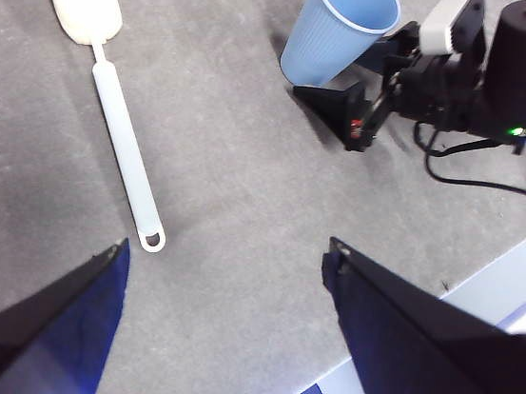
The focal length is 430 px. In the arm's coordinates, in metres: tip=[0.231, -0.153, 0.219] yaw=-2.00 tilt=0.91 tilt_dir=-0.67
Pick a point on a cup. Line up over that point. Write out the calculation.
Cup: pixel (351, 8)
Going straight down, the gripper lands at: (143, 343)
Error right in the picture ≈ 0.170 m
Error up in the picture ≈ 0.310 m
Picture right, in the arm's axes = (cos(yaw), sin(yaw)) = (cos(-2.00), sin(-2.00)) = (-0.416, -0.909)
Picture up, in the arm's axes = (-sin(yaw), cos(yaw)) = (0.909, -0.416)
Move = error right * picture right + error up * picture up = 0.170 * (-0.416, -0.909) + 0.310 * (0.909, -0.416) = (0.211, -0.283) m
Goal = tip + move = (0.231, -0.153) + (0.211, -0.283) = (0.442, -0.436) m
Distance to move = sqrt(0.211^2 + (-0.283)^2) = 0.353 m
Lined up to begin with (within 0.02 m)? 0.353 >= 0.02, so no
